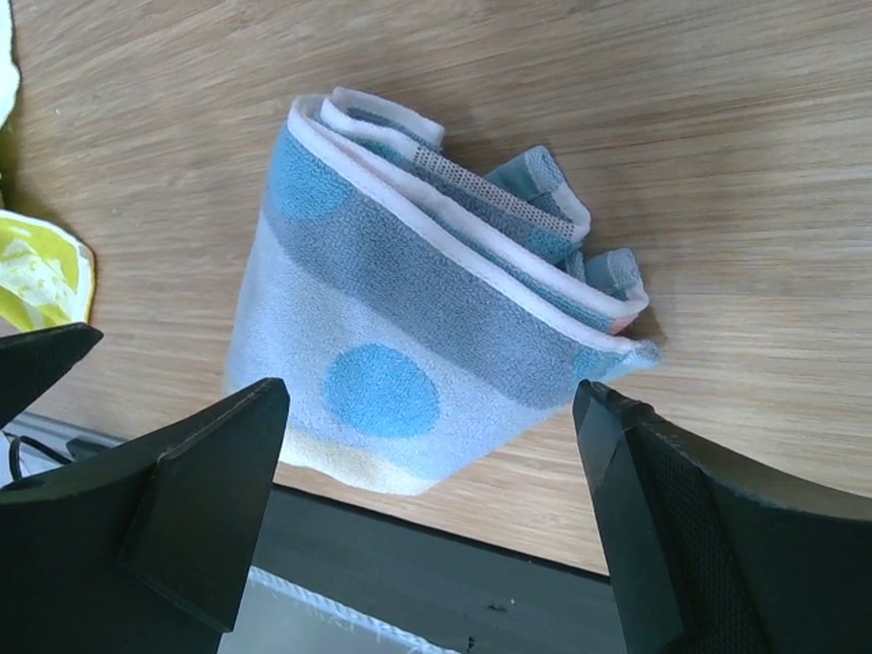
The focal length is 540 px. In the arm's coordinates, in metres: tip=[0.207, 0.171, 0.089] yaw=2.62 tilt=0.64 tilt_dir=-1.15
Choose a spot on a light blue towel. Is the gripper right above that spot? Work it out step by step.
Light blue towel: pixel (425, 305)
Spot straight below the gripper: (480, 340)
Error right in the picture ≈ -0.018 m
Error up in the picture ≈ 0.009 m
Picture right, in the arm's axes = (cos(yaw), sin(yaw)) = (cos(2.62), sin(2.62)) = (-0.867, 0.498)
Picture up, in the arm's axes = (-sin(yaw), cos(yaw)) = (-0.498, -0.867)
Move = error right × picture right + error up × picture up = -0.018 × (-0.867, 0.498) + 0.009 × (-0.498, -0.867) = (0.011, -0.017) m
Goal = tip + move = (0.207, 0.171) + (0.011, -0.017) = (0.218, 0.154) m
Length of the move = √(0.011² + (-0.017)²) = 0.02025 m
Lined up (within 0.02 m)? 0.02025 ≥ 0.02, so no
